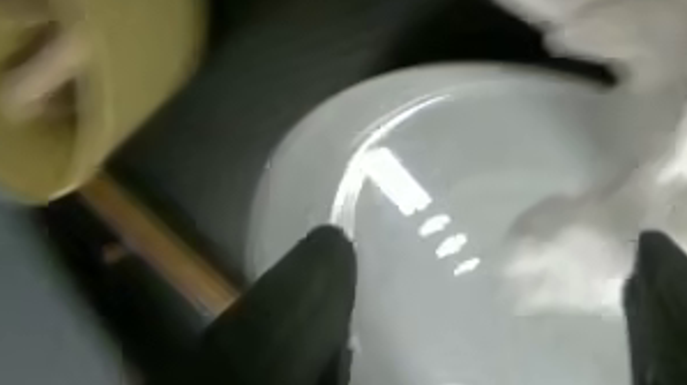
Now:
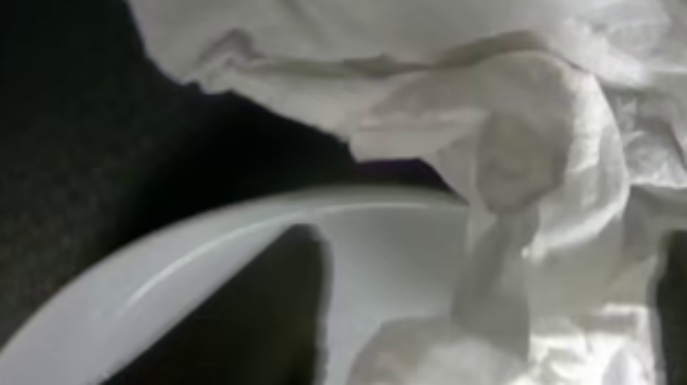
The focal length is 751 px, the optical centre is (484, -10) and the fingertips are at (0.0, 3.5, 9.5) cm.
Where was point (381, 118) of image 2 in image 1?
[576, 22]
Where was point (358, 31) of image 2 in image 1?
out of view
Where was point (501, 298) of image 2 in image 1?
[622, 207]
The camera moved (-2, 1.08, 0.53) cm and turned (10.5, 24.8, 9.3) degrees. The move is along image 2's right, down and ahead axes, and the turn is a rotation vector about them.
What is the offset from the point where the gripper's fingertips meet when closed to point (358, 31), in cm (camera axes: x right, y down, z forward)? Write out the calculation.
Match in image 1: out of view, so can't triangulate
Depth by eye ≈ 9.9 cm
Right of the camera = (x - centre x) · depth / focal length = (358 - 484) · 9.9 / 751 = -1.7 cm
Down from the camera = (y - centre y) · depth / focal length = (31 - (-10)) · 9.9 / 751 = 0.5 cm
Offset = (right, down, depth) - fingertips = (-1.7, 0.5, 9.9) - (0.0, 3.5, 9.5) = (-1.7, -3.0, 0.4) cm
Is that point where the fingertips would close? no
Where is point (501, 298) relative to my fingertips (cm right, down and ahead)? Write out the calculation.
Match in image 1: (622, 207)
Lens distortion: small
With the camera's turn undone = (622, 207) rotated by (-10.5, -24.8, -9.3) degrees = (339, 369)
Shift in x = 339 - 501 = -162 px
Pixels from centre = 339 - 484 = -145 px
Depth = (focal length · move right - pixels from centre · move ahead) / shift = (751 · (-2) - (-145) · 0.53) / (-162) = (-1502 - (-76.85)) / (-162) = -1425.15 / (-162) = 8.8 cm
Right of the camera = (x - centre x) · depth / focal length = (501 - 484) · 8.8 / 751 = 0.2 cm
Down from the camera = (y - centre y) · depth / focal length = (298 - (-10)) · 8.8 / 751 = 3.6 cm
Offset = (right, down, depth) - fingertips = (0.2, 3.6, 8.8) - (0.0, 3.5, 9.5) = (0.2, 0.1, -0.7) cm
Is that point where the fingertips would close? yes
